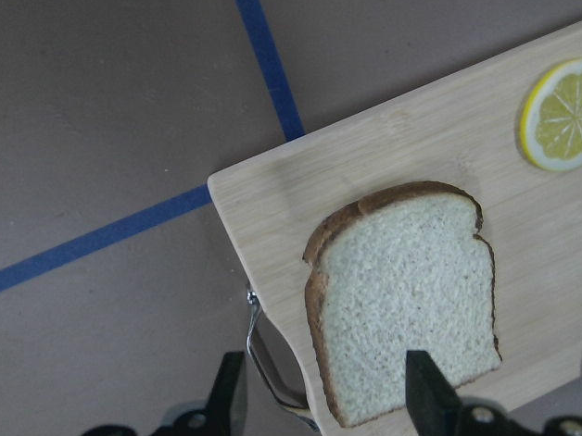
From where the picture was taken, the surface at x=549, y=15 is about 0.22 metres away.
When the surface at x=502, y=368 and the surface at x=89, y=403 are compared by distance to the camera, the closer is the surface at x=89, y=403.
From where the picture was taken, the surface at x=382, y=168 is about 0.21 metres away.
The z-distance from the camera to the surface at x=98, y=29 is 0.18 metres.
